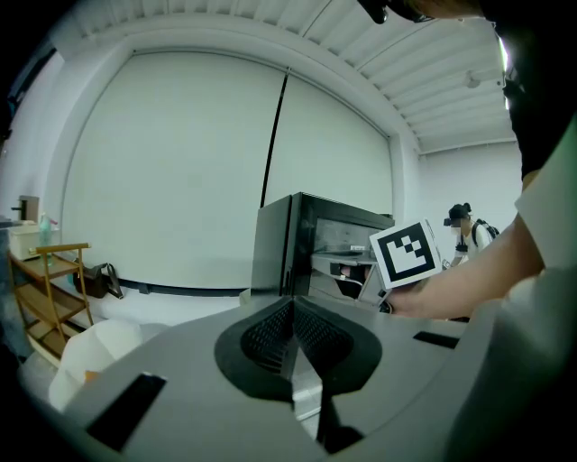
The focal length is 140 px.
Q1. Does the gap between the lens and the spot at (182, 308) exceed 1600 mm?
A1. No

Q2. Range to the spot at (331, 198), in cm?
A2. 118.6 cm

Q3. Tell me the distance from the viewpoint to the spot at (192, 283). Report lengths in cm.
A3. 74.9 cm

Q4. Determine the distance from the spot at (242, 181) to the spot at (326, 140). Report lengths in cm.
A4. 90.0 cm

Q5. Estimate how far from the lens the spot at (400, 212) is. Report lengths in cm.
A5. 153.2 cm

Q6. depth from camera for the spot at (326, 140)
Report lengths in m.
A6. 1.135 m

